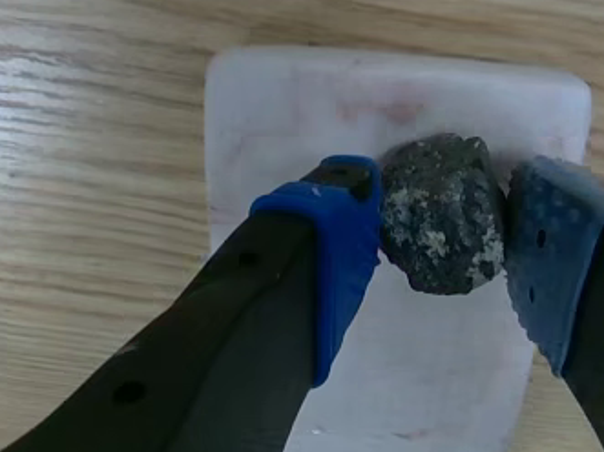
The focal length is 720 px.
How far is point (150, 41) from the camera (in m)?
0.127
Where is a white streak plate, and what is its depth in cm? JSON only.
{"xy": [322, 104], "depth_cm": 12.1}
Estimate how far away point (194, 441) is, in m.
0.074
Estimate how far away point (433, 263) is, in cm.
13.2
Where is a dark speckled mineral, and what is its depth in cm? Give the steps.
Pixel: (444, 208)
Opposite edges: (382, 215), (502, 212)
Size in pixels = √((502 − 382)² + (215 − 212)²) = 120 px
Physical size ≈ 2.2 cm
Distance = focal length × physical size / size in pixels = 720 × 2.2 / 120 = 13.2 cm
